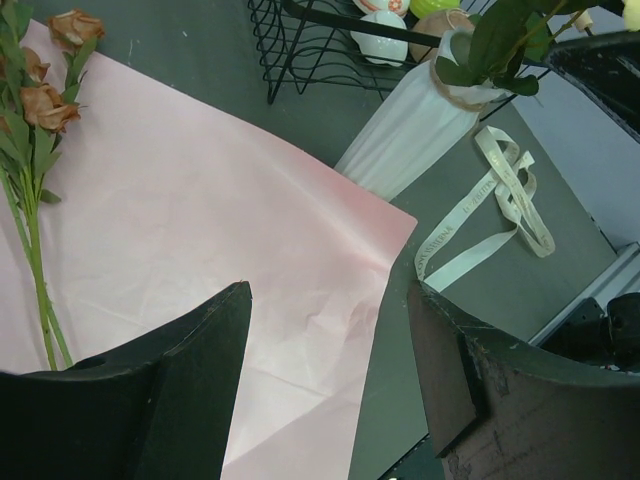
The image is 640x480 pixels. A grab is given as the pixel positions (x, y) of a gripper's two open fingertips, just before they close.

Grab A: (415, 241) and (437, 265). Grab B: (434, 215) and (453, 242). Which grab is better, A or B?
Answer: A

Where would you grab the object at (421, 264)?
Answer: [[417, 244], [435, 263]]

